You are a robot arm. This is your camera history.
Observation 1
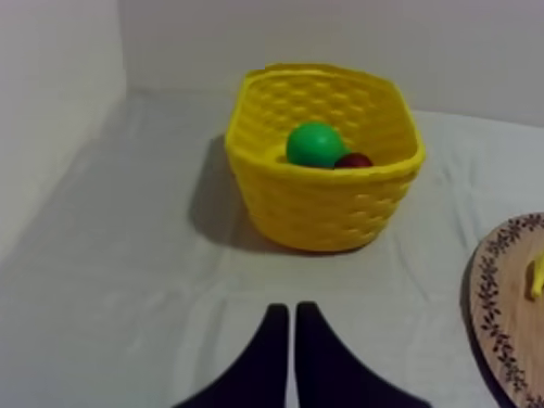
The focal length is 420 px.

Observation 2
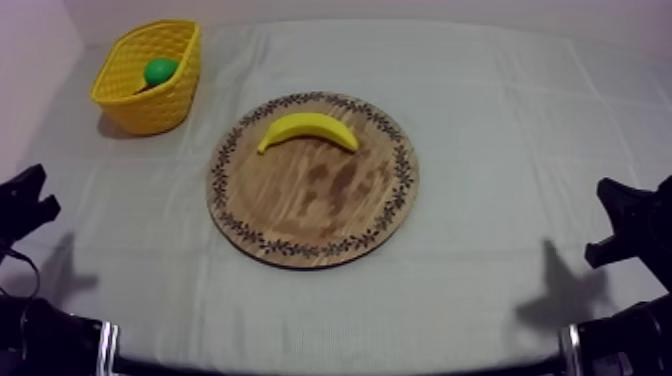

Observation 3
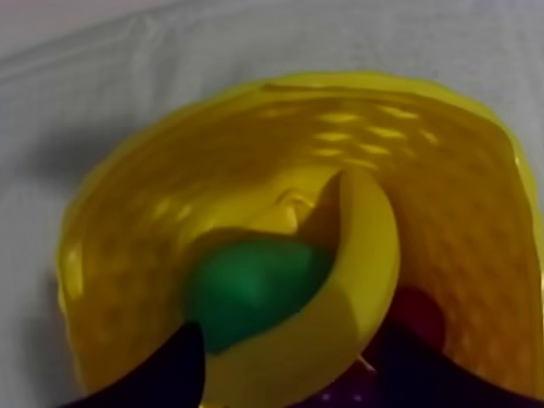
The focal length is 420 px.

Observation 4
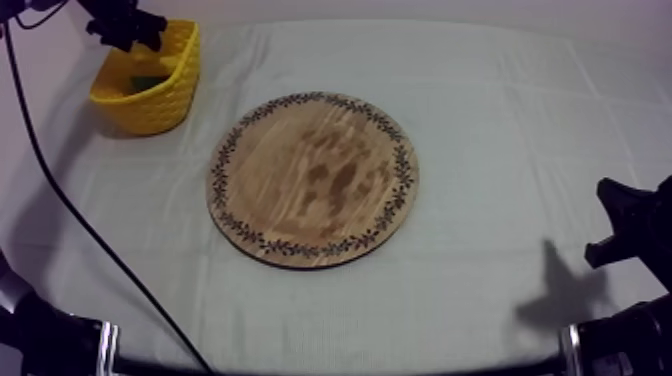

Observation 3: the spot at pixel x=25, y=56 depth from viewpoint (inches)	11.4
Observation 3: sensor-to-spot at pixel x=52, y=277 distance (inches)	11.0
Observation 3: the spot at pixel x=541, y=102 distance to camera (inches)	10.1
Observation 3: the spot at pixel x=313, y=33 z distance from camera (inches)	10.8
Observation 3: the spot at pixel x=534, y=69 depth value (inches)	10.2
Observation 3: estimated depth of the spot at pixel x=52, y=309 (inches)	11.0
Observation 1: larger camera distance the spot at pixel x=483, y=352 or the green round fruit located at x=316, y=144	green round fruit located at x=316, y=144
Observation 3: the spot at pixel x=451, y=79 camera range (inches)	10.3
